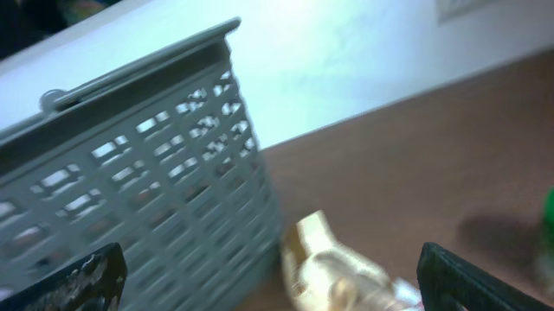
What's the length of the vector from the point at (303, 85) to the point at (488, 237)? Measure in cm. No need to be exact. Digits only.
42
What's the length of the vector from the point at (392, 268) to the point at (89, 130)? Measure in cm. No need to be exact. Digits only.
30
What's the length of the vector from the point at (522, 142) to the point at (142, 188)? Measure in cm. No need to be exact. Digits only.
47
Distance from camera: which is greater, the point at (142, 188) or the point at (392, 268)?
point at (392, 268)
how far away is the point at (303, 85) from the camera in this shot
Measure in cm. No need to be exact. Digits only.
59
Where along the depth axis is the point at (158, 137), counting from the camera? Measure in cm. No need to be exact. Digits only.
22
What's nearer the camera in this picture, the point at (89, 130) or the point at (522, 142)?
point at (89, 130)
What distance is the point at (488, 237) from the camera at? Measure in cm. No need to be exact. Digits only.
28
